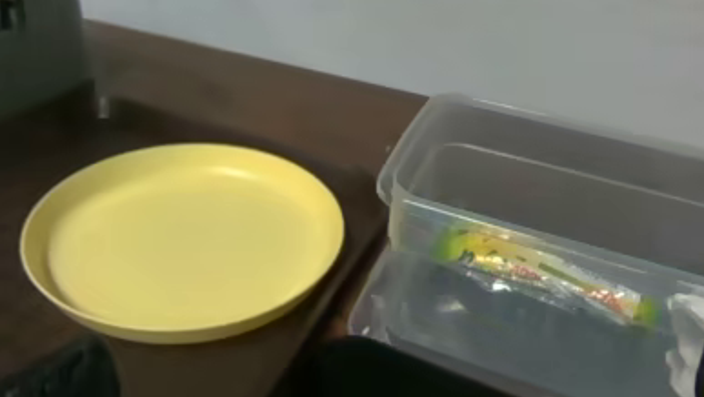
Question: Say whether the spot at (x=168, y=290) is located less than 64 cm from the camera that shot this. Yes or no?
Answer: yes

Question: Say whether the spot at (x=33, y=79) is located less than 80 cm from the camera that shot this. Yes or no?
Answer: yes

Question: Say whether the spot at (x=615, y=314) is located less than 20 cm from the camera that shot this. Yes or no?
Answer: no

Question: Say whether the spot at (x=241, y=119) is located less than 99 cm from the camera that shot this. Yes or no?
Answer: yes

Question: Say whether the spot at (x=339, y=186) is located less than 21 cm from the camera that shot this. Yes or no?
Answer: no

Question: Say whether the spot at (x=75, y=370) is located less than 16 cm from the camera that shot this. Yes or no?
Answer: yes

